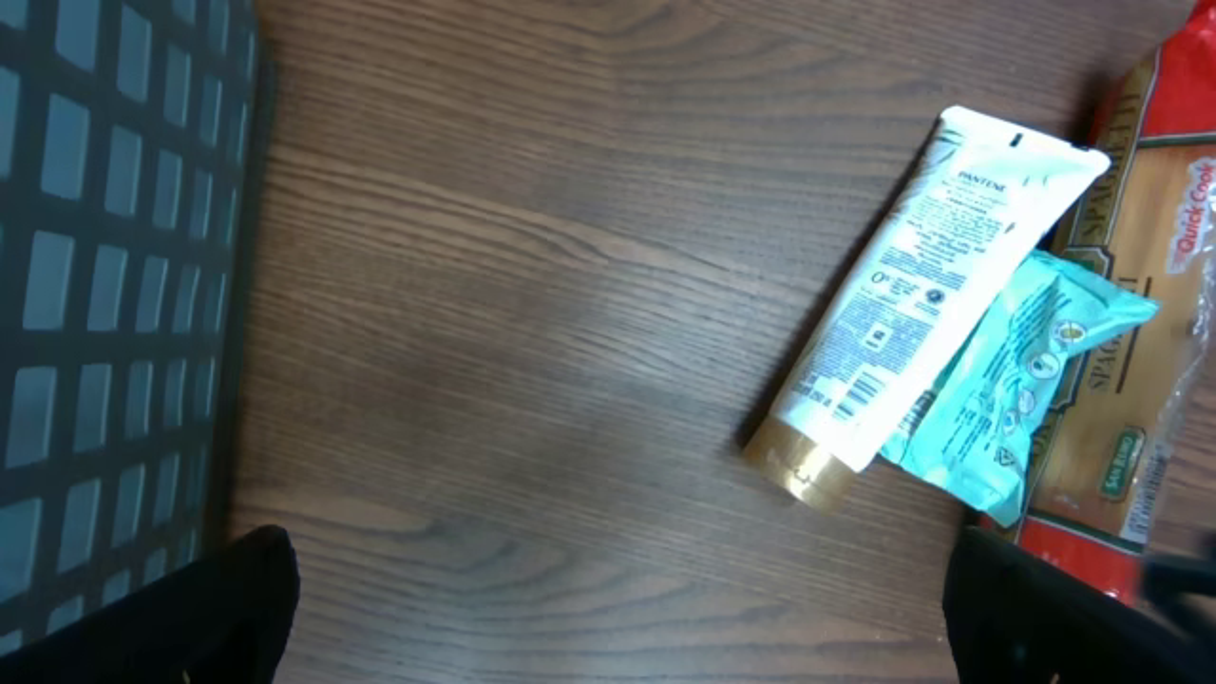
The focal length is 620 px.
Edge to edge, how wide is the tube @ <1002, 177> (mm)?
Probably around 60 millimeters.

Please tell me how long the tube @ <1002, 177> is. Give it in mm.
I'd say 209 millimeters.

